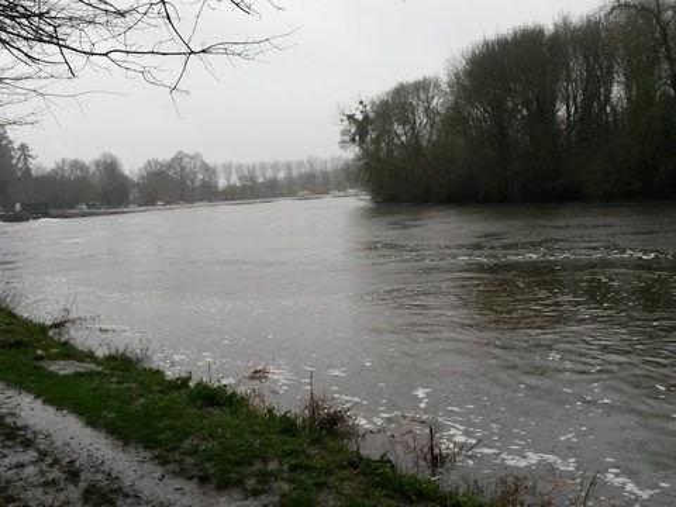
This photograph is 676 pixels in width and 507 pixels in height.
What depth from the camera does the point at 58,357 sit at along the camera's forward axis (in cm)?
905

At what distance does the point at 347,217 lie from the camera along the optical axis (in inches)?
2053

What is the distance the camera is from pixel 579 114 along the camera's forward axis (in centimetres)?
4888

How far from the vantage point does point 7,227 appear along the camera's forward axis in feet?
244

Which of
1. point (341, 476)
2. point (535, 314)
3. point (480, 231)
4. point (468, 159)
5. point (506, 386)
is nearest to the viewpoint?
point (341, 476)

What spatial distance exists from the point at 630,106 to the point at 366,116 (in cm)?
3416

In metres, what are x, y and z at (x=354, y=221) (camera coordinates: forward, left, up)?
(45.77, -1.20, 2.31)

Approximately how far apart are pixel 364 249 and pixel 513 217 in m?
15.3

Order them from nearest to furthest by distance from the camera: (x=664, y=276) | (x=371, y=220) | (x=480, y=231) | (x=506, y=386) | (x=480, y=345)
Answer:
(x=506, y=386)
(x=480, y=345)
(x=664, y=276)
(x=480, y=231)
(x=371, y=220)

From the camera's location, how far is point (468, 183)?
57914 mm

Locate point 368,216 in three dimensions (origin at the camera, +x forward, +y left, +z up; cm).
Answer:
(5184, -252, 308)

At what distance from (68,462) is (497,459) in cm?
382

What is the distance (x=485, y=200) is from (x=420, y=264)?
3891 cm

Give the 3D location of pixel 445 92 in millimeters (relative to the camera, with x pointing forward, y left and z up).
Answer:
(64120, -11034, 16487)

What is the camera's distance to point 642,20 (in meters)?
38.9

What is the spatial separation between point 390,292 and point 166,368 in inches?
282

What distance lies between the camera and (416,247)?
25353mm

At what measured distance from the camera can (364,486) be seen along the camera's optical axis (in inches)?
188

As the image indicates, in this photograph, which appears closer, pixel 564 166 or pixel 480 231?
pixel 480 231

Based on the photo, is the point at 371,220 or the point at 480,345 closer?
the point at 480,345

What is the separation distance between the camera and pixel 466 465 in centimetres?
591

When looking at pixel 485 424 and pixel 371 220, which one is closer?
pixel 485 424

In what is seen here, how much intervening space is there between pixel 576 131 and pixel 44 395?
160ft
